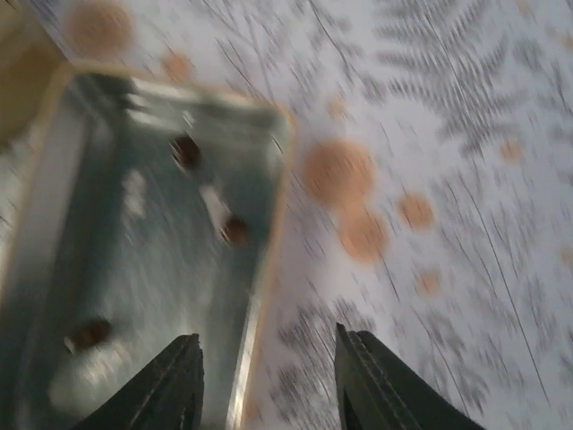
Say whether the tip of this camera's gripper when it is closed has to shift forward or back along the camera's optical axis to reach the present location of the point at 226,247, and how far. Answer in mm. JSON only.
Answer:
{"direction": "forward", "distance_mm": 127}

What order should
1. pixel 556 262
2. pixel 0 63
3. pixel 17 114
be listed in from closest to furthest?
1. pixel 0 63
2. pixel 17 114
3. pixel 556 262

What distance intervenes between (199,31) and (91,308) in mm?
179

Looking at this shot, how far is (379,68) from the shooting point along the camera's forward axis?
256 millimetres

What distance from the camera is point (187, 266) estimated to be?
21.8cm

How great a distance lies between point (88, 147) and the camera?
0.217 m

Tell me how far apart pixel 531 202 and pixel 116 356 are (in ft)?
0.901

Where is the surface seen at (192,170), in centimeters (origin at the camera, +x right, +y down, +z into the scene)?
(-5.6, -2.6, 22.6)

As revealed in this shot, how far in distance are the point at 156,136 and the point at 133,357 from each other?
0.127 m

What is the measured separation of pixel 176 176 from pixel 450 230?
0.569 ft

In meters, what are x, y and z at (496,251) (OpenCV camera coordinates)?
(0.134, 0.023, 0.251)

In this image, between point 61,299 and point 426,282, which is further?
point 426,282

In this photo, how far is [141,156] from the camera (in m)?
0.222

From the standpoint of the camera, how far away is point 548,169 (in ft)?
0.870

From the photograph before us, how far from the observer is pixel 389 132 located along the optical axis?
0.251 metres

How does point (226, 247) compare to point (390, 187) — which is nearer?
point (226, 247)

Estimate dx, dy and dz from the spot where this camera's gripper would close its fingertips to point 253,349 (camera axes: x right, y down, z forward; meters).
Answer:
(-0.016, 0.041, 0.121)

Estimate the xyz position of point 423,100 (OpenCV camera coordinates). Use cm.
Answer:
(9.1, -7.5, 25.8)

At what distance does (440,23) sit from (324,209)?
0.156 meters

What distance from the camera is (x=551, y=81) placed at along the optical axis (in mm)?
276

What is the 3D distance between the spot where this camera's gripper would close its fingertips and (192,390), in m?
0.023

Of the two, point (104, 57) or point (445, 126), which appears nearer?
point (104, 57)

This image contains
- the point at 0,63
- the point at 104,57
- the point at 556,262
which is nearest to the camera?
the point at 0,63

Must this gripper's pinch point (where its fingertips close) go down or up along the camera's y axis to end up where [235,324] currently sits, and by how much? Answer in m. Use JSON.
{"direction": "down", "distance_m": 0.027}

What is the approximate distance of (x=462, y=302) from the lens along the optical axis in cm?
24.2

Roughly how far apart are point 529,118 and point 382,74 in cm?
10.7

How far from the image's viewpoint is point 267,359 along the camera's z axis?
0.719 ft
